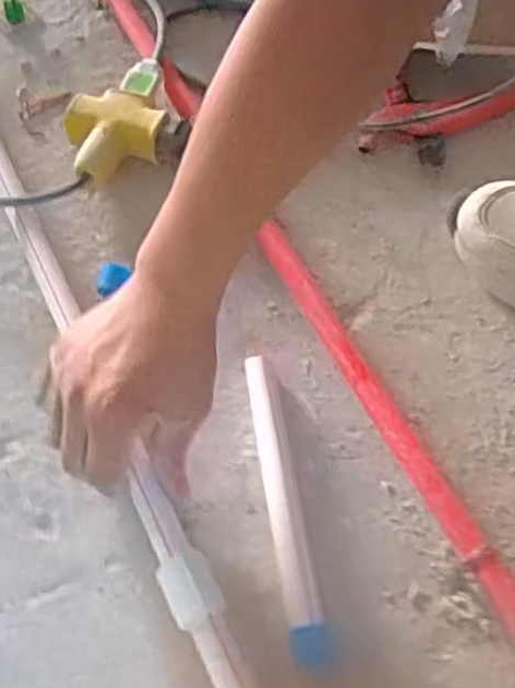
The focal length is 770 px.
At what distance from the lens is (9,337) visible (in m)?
0.557

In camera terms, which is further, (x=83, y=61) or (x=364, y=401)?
(x=83, y=61)

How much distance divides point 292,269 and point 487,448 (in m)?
0.189

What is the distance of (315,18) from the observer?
0.369 metres

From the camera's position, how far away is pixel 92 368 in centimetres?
44.0

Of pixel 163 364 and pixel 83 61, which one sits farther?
pixel 83 61

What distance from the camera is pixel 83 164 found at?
594mm

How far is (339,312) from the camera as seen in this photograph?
58.1 centimetres

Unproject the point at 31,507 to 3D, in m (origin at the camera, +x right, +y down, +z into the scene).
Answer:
(-0.149, 0.106, 0.503)

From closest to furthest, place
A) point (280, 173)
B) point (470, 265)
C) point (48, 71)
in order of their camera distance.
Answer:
point (280, 173)
point (470, 265)
point (48, 71)

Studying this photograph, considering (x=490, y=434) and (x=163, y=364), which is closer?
(x=163, y=364)

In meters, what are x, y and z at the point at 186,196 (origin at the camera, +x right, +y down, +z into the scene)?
(-0.040, -0.082, 0.415)

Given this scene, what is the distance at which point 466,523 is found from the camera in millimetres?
492

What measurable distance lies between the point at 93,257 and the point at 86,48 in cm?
24.2

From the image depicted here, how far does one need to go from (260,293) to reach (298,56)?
22.7cm

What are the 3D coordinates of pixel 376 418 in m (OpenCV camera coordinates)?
(0.080, 0.049, 0.531)

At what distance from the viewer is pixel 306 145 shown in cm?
43.4

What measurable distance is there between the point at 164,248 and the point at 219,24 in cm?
42.2

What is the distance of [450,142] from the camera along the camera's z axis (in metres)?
0.664

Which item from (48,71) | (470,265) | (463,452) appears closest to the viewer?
(463,452)

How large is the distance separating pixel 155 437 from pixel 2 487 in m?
0.122

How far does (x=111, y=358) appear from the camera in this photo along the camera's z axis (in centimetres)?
43.7

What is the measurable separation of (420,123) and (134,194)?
0.827 ft
